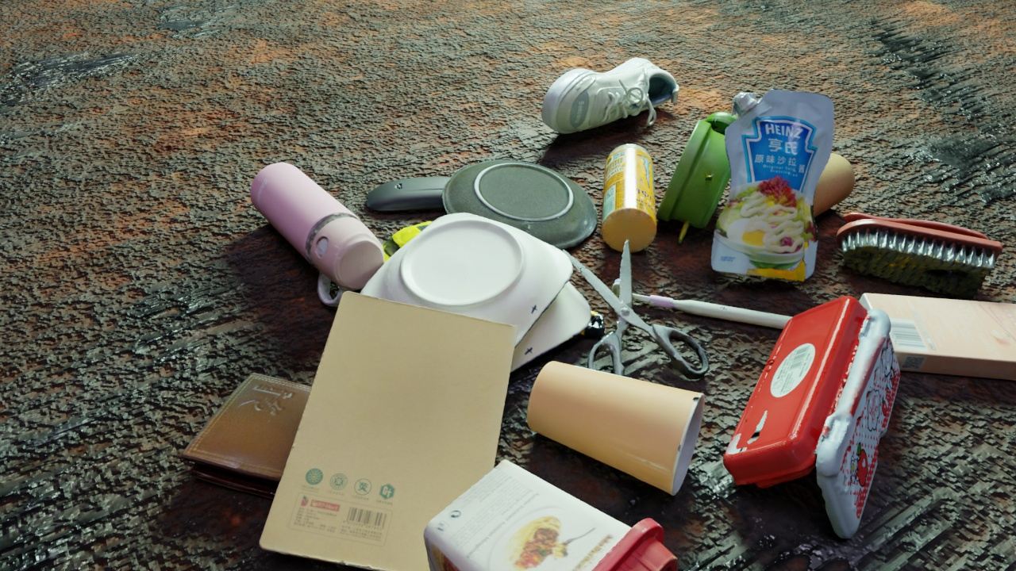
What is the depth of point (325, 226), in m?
0.71
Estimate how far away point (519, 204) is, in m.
0.81
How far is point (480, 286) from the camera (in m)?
0.64
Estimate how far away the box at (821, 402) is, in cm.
58.3
